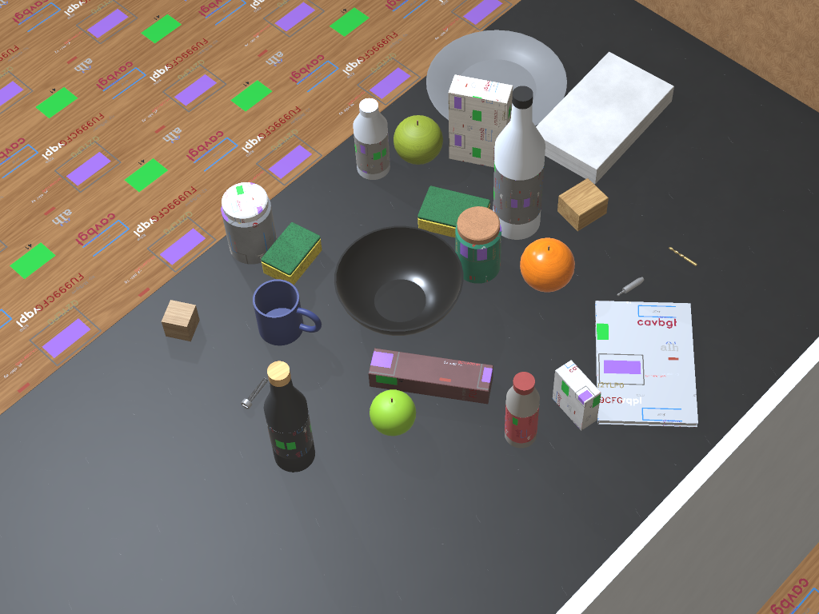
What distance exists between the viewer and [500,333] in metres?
2.260

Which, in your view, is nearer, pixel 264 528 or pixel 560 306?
pixel 264 528

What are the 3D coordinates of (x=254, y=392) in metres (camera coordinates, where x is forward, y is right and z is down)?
(2.200, -0.230, 0.128)

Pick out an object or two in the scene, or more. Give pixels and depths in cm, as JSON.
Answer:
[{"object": "jar", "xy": [478, 244], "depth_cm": 222.6}, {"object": "sponge", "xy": [291, 253], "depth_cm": 230.9}]

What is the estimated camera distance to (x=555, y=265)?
2.242m

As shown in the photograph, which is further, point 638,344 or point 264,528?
point 638,344

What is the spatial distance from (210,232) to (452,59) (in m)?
0.937

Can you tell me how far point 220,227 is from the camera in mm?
3305

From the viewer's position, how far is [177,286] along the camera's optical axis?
2.327 m

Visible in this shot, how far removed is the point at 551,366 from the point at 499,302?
139mm

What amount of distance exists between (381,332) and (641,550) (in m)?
0.662

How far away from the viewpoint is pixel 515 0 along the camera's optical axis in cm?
367.7

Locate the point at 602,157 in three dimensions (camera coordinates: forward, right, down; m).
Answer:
(2.399, 0.313, -0.243)

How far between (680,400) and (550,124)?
54.1cm

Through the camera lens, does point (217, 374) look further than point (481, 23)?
No

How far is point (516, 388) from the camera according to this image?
203.4 cm

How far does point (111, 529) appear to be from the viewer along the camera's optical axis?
209.4cm

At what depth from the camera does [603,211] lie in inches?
93.33
